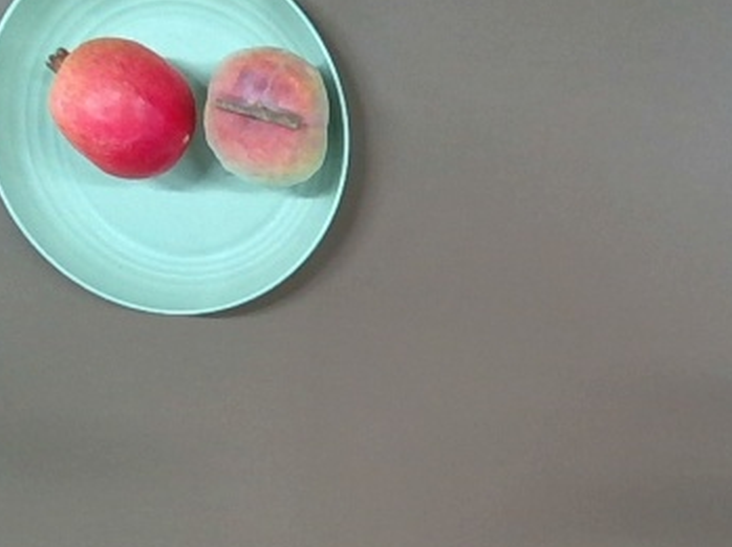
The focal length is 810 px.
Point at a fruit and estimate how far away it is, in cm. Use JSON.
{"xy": [122, 103], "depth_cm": 45.2}
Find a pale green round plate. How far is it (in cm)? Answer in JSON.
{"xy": [187, 239], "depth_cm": 53.8}
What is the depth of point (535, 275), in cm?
55.0
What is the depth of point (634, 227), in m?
0.54
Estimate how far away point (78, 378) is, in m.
0.56
